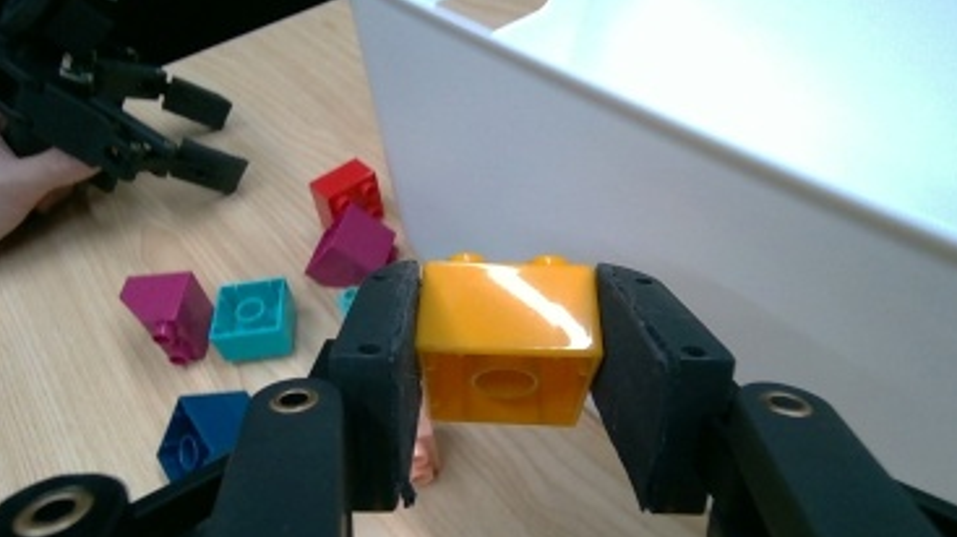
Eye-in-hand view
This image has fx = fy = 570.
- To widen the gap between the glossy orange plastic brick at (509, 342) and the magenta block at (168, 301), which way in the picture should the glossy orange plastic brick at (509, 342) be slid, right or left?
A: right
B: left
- A
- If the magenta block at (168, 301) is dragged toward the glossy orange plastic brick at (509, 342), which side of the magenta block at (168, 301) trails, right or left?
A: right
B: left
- B
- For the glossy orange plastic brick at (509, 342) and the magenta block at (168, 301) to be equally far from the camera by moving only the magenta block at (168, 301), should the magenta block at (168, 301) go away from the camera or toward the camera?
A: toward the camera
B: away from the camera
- A
